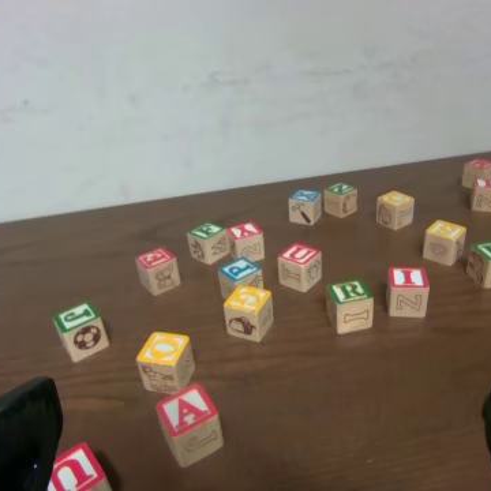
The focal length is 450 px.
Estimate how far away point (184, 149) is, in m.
0.587
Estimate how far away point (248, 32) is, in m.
0.536
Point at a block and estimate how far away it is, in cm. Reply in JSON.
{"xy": [188, 415], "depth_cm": 25.9}
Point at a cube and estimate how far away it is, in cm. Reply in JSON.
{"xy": [79, 326], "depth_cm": 33.8}
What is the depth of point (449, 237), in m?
0.411
